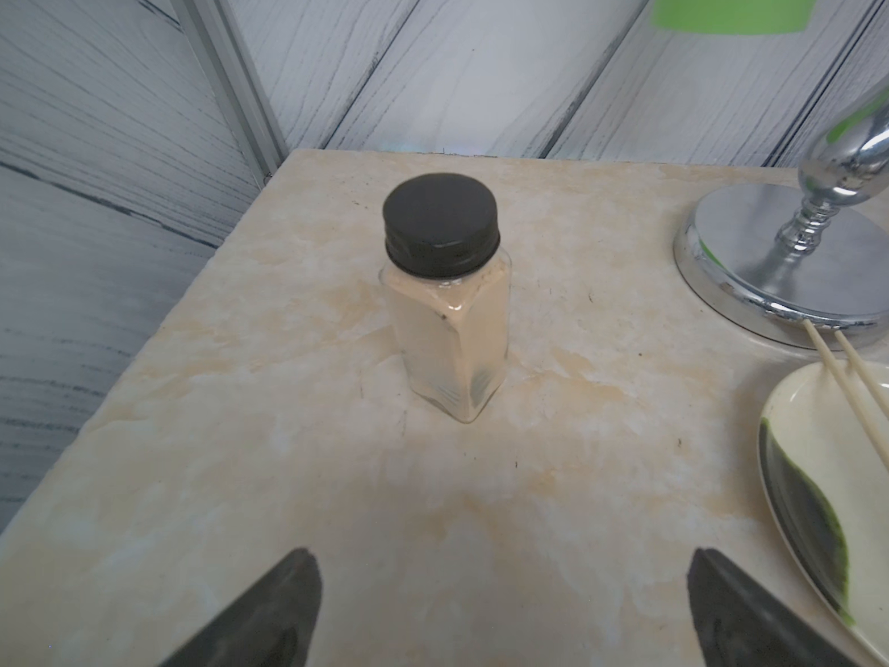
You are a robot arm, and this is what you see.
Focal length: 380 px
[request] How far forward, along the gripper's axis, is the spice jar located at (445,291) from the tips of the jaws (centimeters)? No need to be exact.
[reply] 7 centimeters.
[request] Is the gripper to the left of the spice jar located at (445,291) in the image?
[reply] No.
